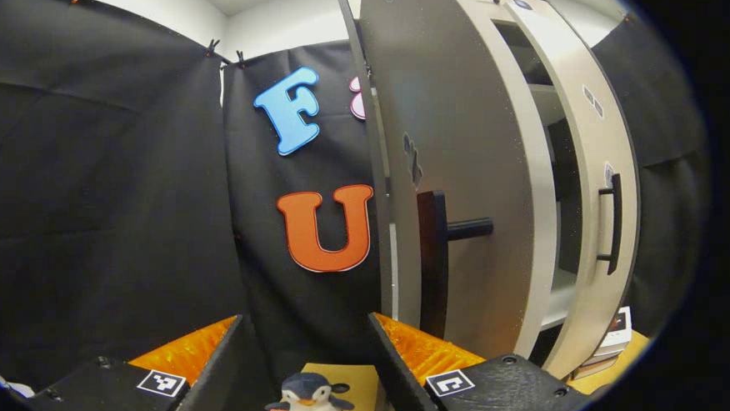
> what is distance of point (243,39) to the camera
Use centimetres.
Depth: 128.7 cm.
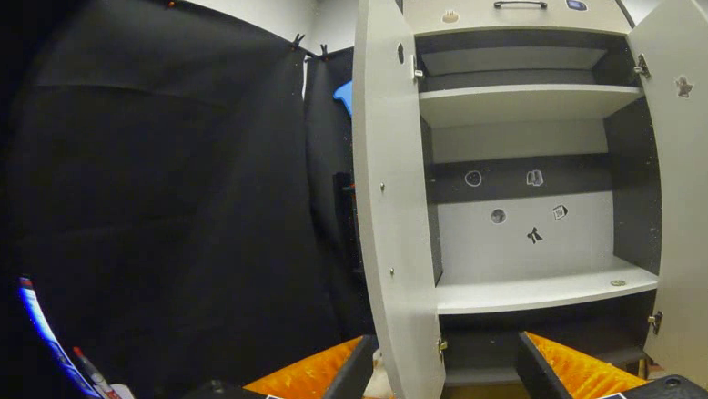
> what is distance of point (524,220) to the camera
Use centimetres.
Depth: 63.5 cm.
